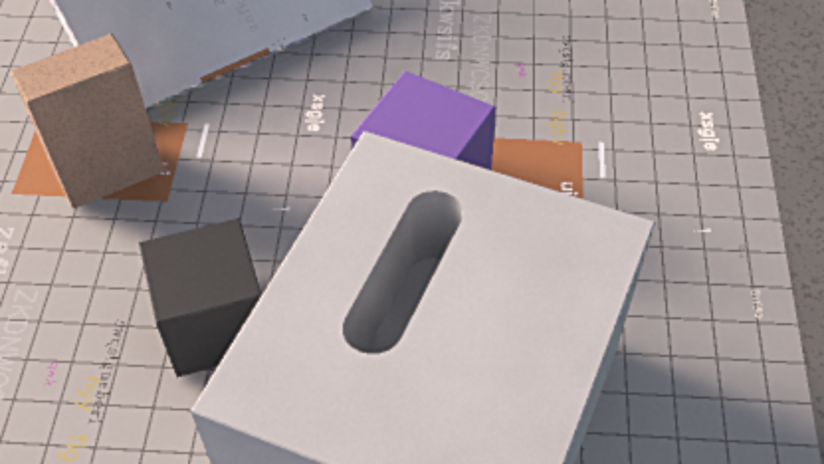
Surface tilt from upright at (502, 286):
90°
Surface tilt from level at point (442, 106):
0°
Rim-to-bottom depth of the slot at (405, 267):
4 centimeters
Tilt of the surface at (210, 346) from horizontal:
90°
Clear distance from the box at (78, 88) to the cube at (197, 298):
6 centimeters
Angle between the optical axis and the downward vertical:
39°
